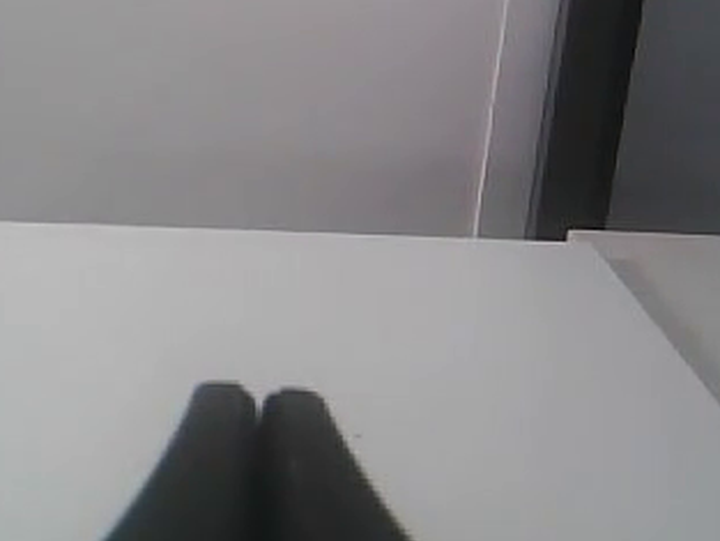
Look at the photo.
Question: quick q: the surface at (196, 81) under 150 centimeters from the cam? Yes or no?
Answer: Yes

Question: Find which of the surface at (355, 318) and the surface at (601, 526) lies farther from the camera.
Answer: surface at (355, 318)

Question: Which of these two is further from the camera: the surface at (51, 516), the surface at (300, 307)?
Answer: surface at (300, 307)

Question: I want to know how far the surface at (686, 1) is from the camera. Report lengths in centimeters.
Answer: 74.2

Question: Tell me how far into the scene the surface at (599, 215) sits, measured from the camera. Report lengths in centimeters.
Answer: 80.2

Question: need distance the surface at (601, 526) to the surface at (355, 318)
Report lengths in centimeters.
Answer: 18.4

